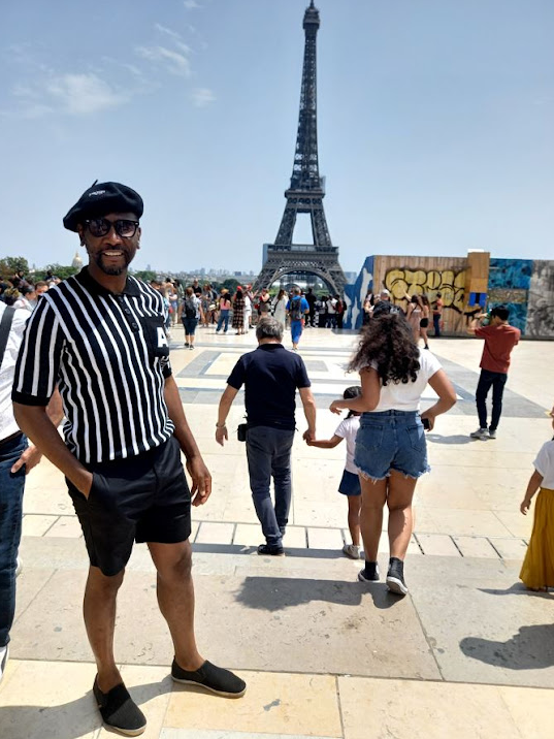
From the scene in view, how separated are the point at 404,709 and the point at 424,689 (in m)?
0.15

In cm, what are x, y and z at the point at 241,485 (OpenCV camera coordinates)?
(-31, 102, 490)

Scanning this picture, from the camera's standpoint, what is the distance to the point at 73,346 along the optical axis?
179 centimetres

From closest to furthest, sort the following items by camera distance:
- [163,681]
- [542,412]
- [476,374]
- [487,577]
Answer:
[163,681]
[487,577]
[542,412]
[476,374]

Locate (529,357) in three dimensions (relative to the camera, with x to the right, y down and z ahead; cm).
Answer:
(633, -30, 1392)

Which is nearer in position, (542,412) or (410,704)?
(410,704)

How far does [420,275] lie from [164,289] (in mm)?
8521

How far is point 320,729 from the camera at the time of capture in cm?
194

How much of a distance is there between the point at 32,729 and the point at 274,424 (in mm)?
2057

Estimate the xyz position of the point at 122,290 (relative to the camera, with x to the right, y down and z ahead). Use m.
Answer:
(-0.55, -0.28, 1.98)

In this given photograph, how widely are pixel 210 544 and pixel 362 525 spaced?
115 cm

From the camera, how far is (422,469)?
302 centimetres

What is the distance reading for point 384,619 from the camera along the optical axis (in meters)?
2.64

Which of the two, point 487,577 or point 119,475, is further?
point 487,577

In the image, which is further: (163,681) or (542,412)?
(542,412)

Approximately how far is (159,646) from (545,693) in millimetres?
1561

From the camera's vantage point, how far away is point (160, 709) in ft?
6.68

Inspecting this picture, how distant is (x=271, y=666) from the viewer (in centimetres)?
227

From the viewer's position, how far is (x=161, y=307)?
2.12m

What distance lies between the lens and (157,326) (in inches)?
79.4

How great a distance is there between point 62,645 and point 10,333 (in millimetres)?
1334

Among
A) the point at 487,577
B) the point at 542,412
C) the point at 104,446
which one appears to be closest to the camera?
the point at 104,446

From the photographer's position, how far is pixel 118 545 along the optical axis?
1881mm
